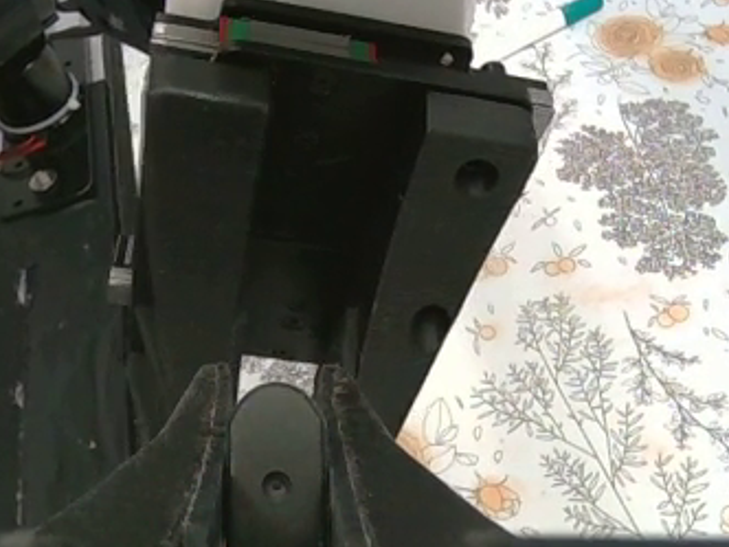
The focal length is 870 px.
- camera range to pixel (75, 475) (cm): 45
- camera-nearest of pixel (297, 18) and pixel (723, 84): pixel (297, 18)
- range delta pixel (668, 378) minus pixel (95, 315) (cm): -9
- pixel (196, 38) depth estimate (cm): 15
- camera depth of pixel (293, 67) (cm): 15
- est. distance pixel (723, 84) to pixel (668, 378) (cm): 20
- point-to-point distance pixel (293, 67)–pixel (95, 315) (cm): 39
